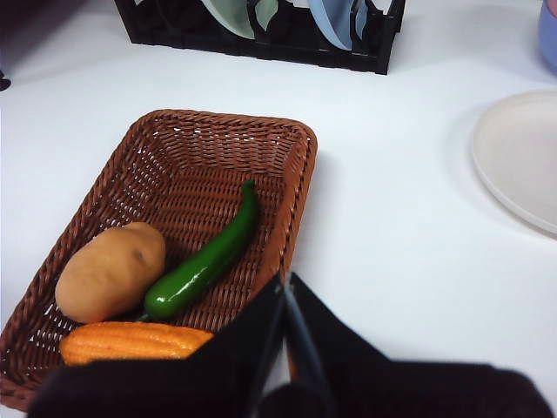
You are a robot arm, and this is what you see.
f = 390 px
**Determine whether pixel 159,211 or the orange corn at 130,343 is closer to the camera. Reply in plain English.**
The orange corn at 130,343, it seems.

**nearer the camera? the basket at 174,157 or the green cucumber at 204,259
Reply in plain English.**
the green cucumber

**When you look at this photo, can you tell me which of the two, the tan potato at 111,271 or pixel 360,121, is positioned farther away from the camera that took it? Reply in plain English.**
It would be pixel 360,121.

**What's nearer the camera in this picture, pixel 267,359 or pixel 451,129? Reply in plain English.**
Pixel 267,359 is closest.

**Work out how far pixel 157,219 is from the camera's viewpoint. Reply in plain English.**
Estimated at 15.8 inches.

